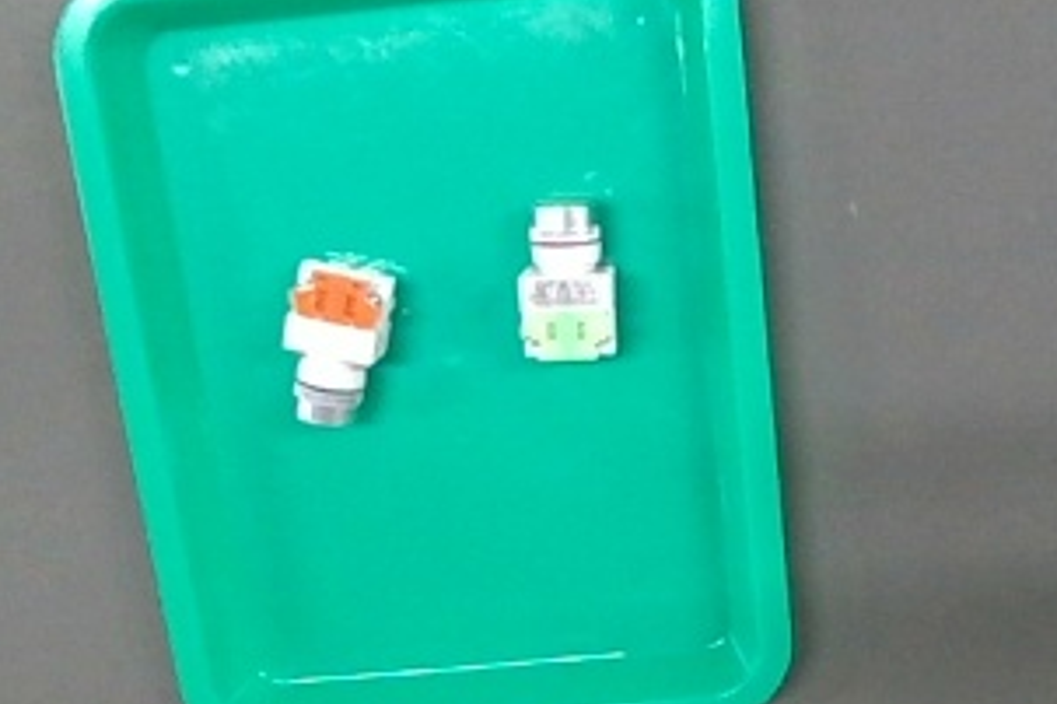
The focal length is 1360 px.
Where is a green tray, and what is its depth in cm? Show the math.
Location: (530, 548)
Endpoints: (115, 377), (762, 308)
Apparent span = √((762 − 115)² + (377 − 308)²) = 651 px
Physical span ≈ 26.3 cm
Distance = focal length × physical span / apparent span = 1360 × 26.3 / 651 = 54.9 cm
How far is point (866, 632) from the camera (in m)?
0.60
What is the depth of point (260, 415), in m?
0.58
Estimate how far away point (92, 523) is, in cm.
59.4
